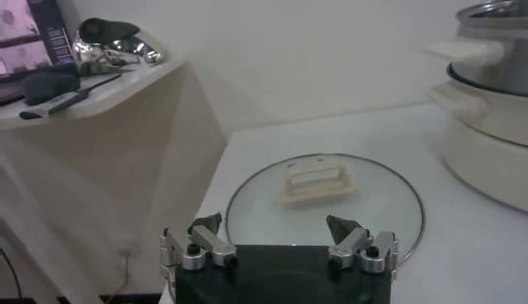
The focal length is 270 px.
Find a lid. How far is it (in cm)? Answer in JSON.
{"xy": [310, 187], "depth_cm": 38.6}
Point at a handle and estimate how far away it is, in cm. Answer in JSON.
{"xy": [464, 103], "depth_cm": 32.0}
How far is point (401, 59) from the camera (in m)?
0.594
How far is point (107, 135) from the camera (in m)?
0.753
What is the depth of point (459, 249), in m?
0.301
